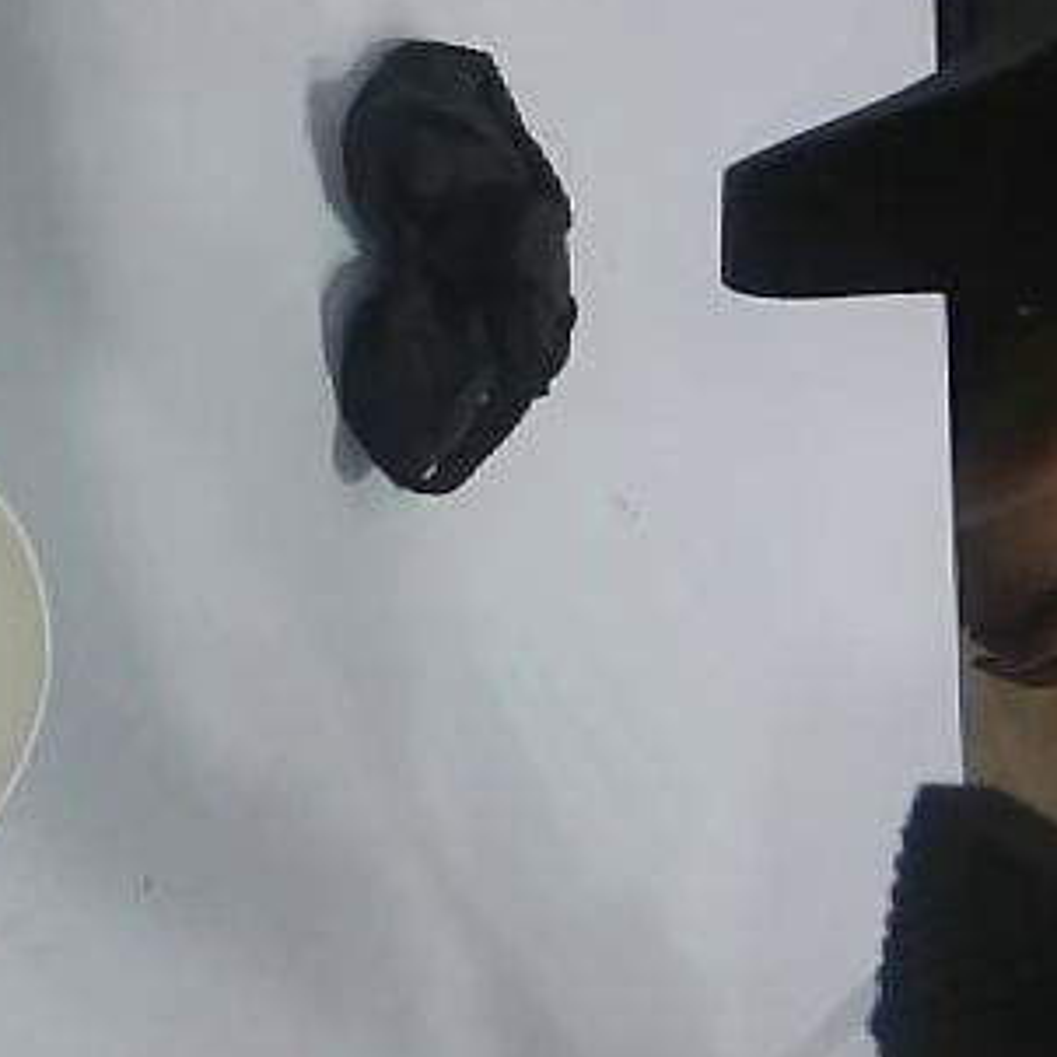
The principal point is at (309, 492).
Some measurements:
Please state where the black rag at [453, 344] is relative to the camera as three numbers (x, y, z) in cm, using axes x right, y down, z forward. (3.9, -3.7, 44.3)
